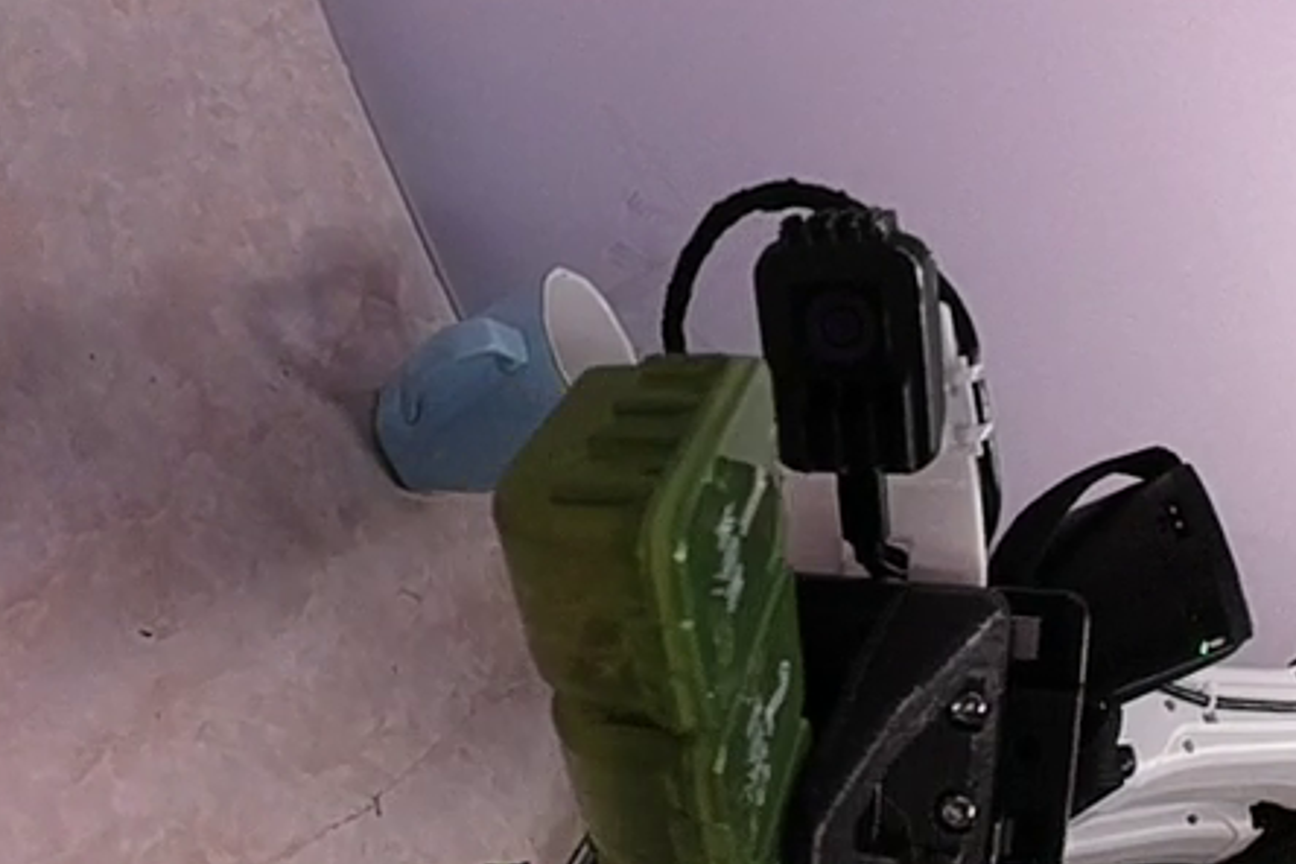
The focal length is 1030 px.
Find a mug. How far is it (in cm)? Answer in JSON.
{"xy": [483, 380], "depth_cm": 42.8}
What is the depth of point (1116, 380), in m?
0.58
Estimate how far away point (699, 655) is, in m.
0.10
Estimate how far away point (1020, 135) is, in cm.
56.7
